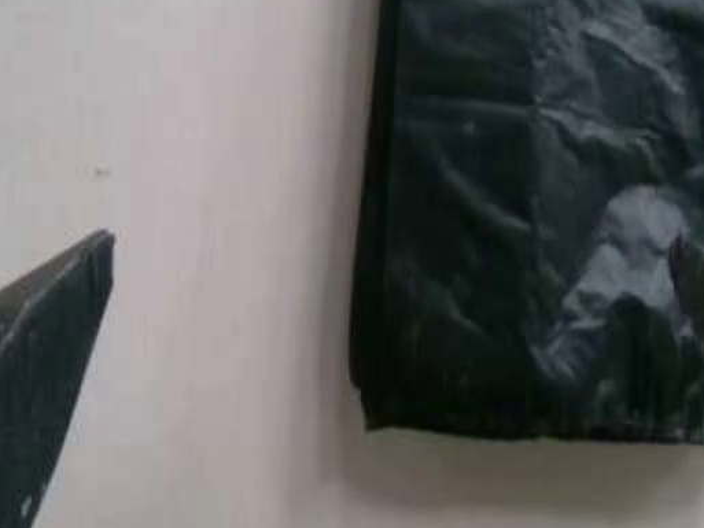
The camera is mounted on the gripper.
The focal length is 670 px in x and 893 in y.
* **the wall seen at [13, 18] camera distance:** 0.366 m
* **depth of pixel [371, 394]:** 0.381 m
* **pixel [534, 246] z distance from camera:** 0.370 m
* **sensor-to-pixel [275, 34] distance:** 0.391 m
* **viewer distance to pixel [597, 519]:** 0.482 m
